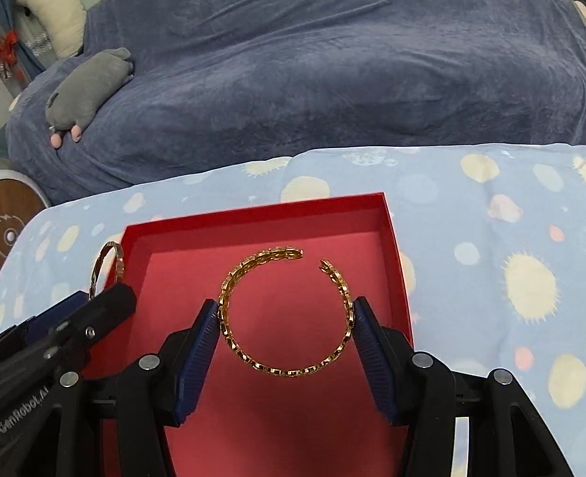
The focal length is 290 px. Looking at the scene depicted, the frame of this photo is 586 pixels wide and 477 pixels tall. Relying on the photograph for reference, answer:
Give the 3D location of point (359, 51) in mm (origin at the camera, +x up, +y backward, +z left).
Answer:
(472, -606, -171)

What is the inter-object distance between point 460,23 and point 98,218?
1.109 metres

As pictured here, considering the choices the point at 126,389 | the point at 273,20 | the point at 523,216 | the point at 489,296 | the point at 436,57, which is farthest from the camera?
the point at 273,20

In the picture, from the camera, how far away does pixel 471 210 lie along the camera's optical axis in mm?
240

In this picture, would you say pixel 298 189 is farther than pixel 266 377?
Yes

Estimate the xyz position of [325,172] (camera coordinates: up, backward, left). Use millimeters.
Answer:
(72, -311, -36)

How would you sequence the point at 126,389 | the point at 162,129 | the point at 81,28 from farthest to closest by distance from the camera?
the point at 81,28
the point at 162,129
the point at 126,389

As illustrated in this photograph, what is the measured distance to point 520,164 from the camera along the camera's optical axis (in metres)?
0.256

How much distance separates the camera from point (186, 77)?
0.762m

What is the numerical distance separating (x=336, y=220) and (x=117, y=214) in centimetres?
31.0

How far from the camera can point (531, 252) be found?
0.652 feet

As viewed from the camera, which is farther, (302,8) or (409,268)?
(302,8)

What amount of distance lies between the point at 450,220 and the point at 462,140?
0.573m

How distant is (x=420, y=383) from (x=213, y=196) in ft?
0.994

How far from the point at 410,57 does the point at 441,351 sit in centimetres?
68.4

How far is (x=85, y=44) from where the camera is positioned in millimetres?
950

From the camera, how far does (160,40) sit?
91.3 centimetres

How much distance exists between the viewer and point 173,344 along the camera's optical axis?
8.4 cm

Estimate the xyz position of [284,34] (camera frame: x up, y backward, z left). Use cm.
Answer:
(66.2, -76.8, 2.2)

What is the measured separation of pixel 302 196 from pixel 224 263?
0.105 m

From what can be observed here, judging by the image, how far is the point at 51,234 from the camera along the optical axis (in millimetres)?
382

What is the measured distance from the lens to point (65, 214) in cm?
40.4

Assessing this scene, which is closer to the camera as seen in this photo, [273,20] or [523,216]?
[523,216]
